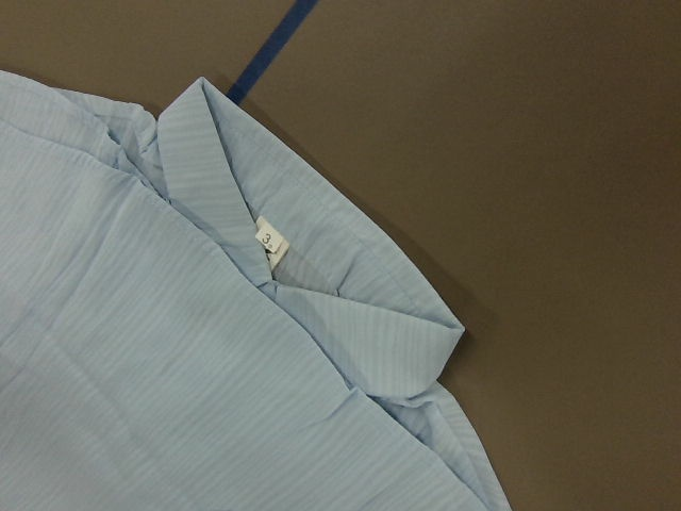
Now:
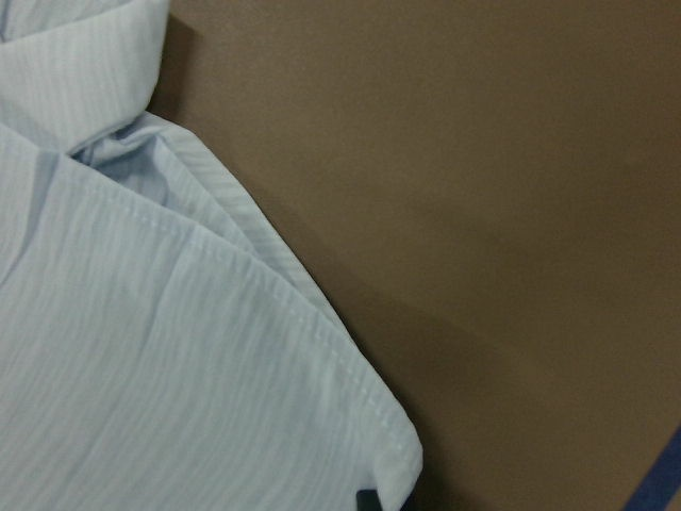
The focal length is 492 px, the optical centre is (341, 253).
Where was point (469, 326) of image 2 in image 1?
out of view
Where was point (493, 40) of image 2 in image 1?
out of view
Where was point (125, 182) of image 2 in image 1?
[403, 418]
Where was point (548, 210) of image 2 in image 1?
out of view
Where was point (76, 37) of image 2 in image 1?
[395, 330]
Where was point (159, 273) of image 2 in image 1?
[415, 481]
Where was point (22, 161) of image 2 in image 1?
[345, 391]
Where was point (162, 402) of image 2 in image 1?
out of view
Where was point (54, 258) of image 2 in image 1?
[351, 447]
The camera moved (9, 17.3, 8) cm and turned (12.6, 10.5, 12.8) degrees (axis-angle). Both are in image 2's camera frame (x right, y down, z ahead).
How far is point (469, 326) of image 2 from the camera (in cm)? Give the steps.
Match in image 1: out of view, so can't triangulate
Depth by eye ≈ 15.9 cm
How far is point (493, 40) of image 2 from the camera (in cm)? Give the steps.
Match in image 1: out of view, so can't triangulate
Depth by eye ≈ 16.0 cm
